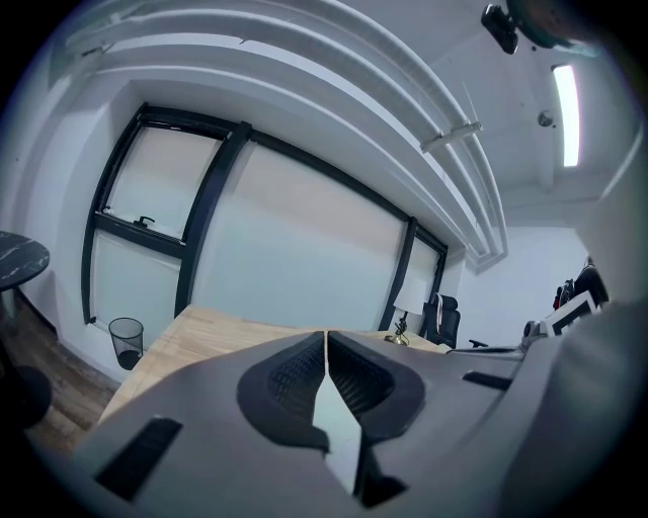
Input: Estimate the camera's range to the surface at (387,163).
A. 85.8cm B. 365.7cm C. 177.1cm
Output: A. 85.8cm
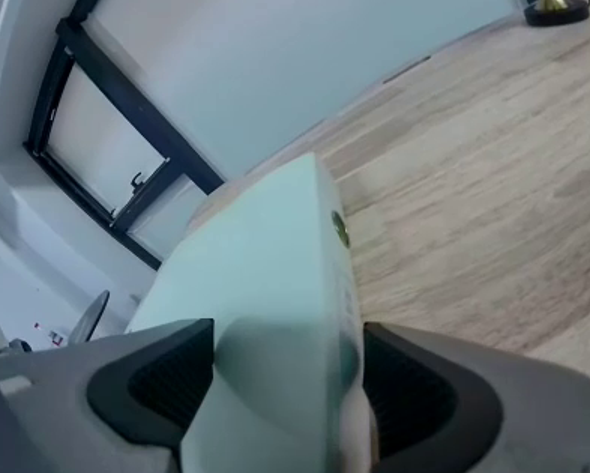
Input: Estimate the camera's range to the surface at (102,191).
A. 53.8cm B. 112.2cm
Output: B. 112.2cm
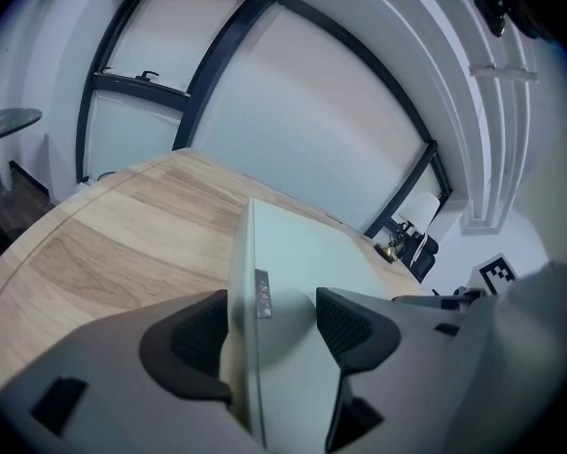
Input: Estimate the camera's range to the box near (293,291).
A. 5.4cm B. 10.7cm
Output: B. 10.7cm
